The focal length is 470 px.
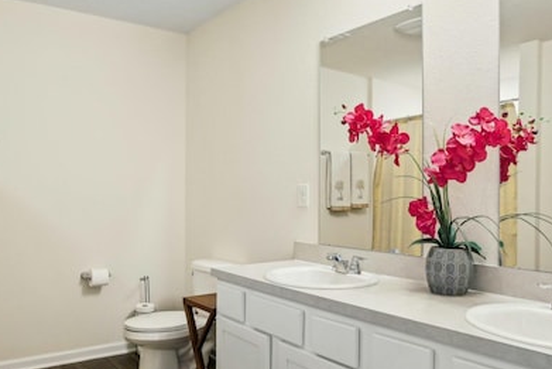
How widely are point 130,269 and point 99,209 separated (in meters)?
0.51

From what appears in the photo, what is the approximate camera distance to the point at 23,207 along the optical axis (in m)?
2.94

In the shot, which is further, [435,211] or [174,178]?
[174,178]

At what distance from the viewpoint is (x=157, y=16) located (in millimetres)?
3286

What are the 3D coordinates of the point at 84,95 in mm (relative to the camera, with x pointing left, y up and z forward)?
(1365, 631, 3191)

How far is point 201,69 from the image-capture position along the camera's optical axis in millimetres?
3519

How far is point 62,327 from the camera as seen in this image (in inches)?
121

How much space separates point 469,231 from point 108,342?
2.58 meters

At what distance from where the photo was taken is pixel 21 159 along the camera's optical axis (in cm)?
294

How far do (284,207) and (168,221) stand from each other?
1271 millimetres

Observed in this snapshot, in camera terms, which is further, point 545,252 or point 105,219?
point 105,219

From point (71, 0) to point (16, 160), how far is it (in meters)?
1.11

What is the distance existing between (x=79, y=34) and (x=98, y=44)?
139mm

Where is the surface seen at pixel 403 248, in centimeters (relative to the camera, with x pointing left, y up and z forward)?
(-55, -28, 211)

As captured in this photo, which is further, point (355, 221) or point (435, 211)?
point (355, 221)

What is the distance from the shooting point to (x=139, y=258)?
3430mm

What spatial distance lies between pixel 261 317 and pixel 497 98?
1254mm

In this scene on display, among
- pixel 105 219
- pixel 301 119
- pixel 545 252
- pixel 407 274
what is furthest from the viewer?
pixel 105 219

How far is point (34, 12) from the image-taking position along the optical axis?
299 centimetres

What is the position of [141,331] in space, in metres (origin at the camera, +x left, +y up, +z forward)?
(0.78, -0.86, 2.63)

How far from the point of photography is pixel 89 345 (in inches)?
125

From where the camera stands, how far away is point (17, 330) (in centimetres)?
290

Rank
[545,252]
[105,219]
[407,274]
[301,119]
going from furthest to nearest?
[105,219]
[301,119]
[407,274]
[545,252]
